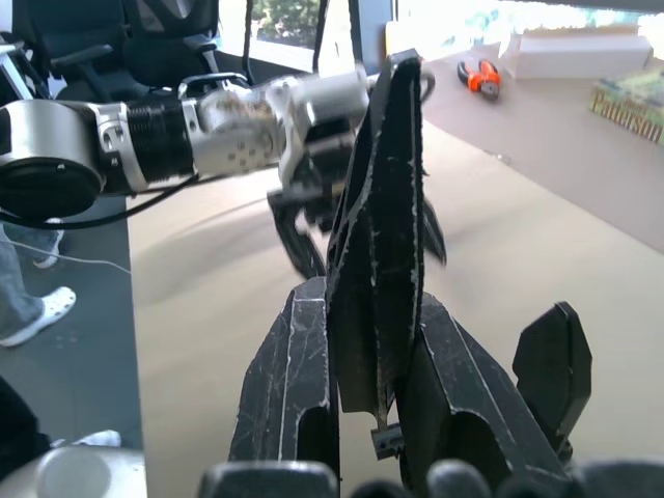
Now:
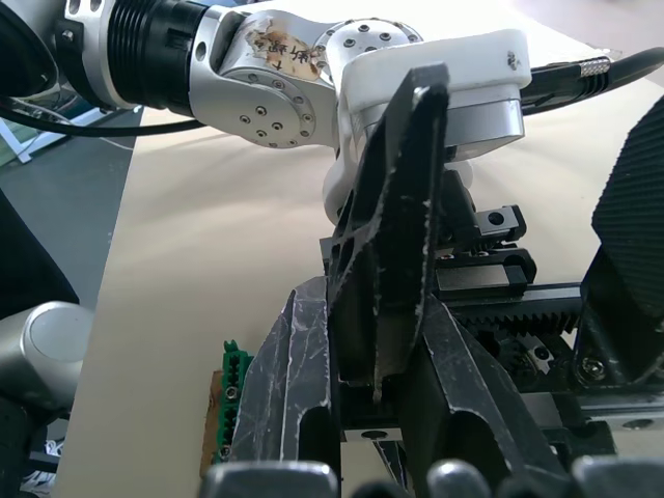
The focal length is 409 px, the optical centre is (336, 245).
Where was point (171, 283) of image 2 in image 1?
[205, 422]
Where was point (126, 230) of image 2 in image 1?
[148, 379]
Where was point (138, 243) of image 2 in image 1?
[164, 389]
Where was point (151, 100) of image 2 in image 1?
moved
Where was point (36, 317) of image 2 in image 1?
[49, 469]
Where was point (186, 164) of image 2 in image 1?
[185, 305]
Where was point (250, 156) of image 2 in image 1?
[240, 290]
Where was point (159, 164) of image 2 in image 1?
[160, 308]
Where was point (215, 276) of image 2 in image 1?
hidden
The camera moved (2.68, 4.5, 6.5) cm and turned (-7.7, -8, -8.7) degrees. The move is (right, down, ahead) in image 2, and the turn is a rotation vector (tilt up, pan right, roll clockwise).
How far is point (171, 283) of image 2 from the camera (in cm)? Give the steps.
Same point in image 1: (205, 422)
Lens distortion: small
Corrected for the turn = (205, 422) rotated by (7.7, 8, 8.7) degrees = (251, 339)
Shift in x = 251 - 171 = 80 px
Pixels from centre = 251 - 336 = -85 px
Depth = (focal length * move right - pixels from centre * move ahead) / shift = (409 * 2.68 - (-85) * 6.5) / 80 = (1096.12 - (-552.5)) / 80 = 1648.62 / 80 = 20.6 cm
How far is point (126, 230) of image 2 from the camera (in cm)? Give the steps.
Same point in image 1: (148, 379)
Lens distortion: small
Corrected for the turn = (148, 379) rotated by (7.7, 8, 8.7) degrees = (205, 292)
Shift in x = 205 - 126 = 79 px
Pixels from centre = 205 - 336 = -131 px
Depth = (focal length * move right - pixels from centre * move ahead) / shift = (409 * 2.68 - (-131) * 6.5) / 79 = (1096.12 - (-851.5)) / 79 = 1947.62 / 79 = 24.7 cm
